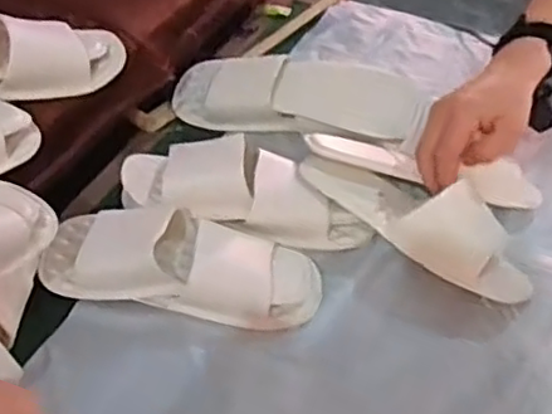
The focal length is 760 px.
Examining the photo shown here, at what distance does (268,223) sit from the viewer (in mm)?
714

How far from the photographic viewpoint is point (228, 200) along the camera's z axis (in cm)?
69.4

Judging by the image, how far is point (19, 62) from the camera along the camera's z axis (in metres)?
0.66

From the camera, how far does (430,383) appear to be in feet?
2.05

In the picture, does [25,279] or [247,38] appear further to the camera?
[247,38]

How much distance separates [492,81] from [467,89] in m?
0.02

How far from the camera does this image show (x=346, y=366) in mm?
628

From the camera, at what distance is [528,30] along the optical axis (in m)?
0.79

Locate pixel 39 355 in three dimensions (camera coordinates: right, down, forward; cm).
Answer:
(-19.3, 12.0, 59.7)

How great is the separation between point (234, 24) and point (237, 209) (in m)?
0.41

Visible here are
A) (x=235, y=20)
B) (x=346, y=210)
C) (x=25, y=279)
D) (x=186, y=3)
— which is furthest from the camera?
(x=235, y=20)

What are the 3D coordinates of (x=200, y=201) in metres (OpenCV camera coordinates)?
(-0.069, -0.004, 0.689)

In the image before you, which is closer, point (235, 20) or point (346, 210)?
point (346, 210)

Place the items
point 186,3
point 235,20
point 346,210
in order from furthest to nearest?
1. point 235,20
2. point 186,3
3. point 346,210

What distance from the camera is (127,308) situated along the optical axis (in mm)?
640

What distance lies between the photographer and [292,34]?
40.48 inches

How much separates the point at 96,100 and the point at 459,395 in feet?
1.37

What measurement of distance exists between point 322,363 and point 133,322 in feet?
0.53

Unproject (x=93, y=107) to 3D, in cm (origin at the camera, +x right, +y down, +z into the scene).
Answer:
(-17.5, -9.4, 72.9)

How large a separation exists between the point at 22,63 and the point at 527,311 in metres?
0.49

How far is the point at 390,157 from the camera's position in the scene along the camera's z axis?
78.8cm

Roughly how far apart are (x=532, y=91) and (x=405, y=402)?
31.8 cm
